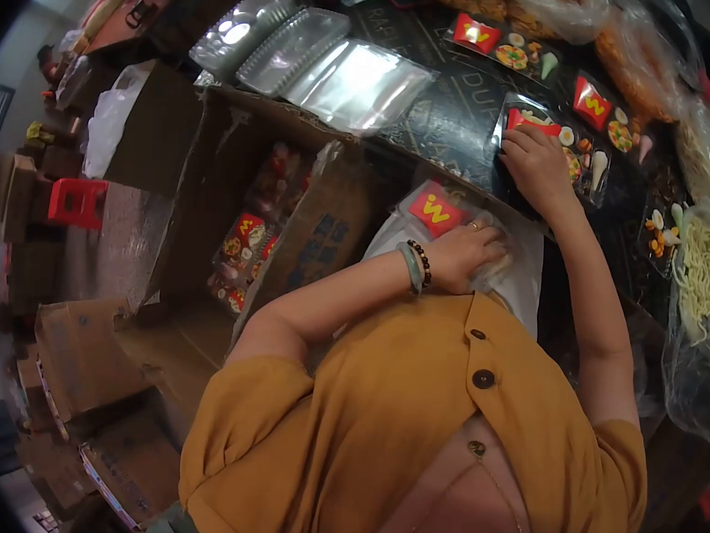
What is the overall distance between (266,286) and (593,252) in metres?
0.443

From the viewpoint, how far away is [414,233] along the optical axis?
440 mm

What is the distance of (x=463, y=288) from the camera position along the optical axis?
366 millimetres

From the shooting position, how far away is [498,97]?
336 millimetres

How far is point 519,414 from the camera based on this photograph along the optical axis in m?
0.172

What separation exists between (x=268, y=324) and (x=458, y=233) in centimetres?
27.2

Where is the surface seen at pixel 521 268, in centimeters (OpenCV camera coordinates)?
(27.2, 0.3, 40.7)

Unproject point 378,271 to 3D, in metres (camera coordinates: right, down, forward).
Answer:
(0.027, 0.005, 0.325)

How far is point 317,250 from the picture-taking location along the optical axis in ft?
1.557

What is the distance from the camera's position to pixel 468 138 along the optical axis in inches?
13.80

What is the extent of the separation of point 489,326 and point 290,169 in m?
0.645

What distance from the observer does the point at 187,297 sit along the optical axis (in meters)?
0.725

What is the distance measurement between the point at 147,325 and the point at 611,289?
0.899m

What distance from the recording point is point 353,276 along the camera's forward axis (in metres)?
0.322

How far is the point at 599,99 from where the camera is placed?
10.49 inches

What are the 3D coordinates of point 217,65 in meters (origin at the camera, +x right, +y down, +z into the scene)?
(-0.263, -0.369, 0.380)

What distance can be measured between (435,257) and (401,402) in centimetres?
20.0

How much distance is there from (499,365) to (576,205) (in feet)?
0.689
